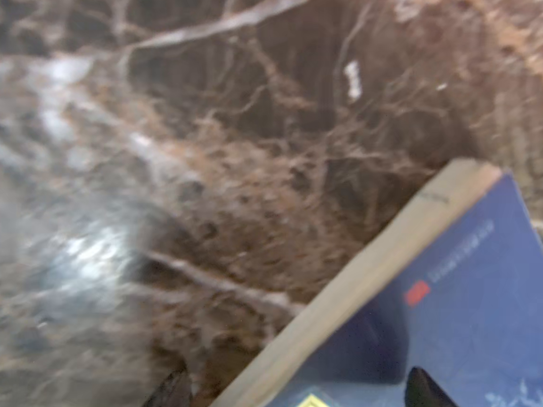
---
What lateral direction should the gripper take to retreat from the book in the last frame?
Left

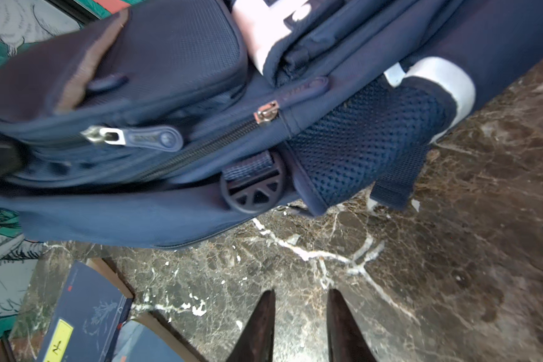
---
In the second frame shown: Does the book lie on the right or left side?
Left

